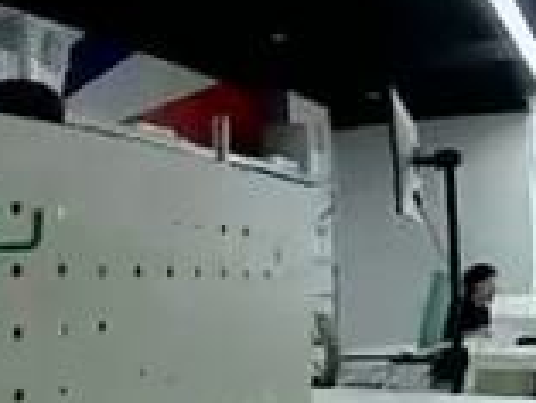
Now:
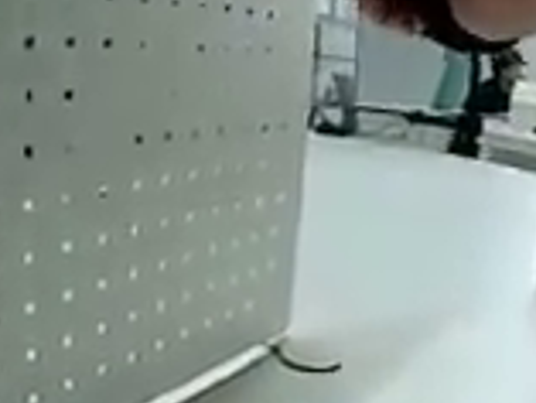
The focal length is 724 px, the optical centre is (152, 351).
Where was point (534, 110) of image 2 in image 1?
[514, 323]
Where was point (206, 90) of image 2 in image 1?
out of view
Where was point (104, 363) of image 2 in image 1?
out of view
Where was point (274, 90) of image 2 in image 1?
out of view
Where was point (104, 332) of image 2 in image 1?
out of view
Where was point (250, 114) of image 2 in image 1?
out of view
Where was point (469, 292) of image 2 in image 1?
out of view
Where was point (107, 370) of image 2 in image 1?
out of view
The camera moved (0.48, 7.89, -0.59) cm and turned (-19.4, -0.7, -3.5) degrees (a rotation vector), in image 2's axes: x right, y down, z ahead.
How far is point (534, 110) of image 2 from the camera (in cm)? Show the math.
Same point in image 1: (514, 323)
Lens distortion: too large to triangulate
Depth by eye: about 340.6 cm
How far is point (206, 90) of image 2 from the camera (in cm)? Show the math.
Same point in image 1: out of view, so can't triangulate
Depth by eye: about 41.3 cm
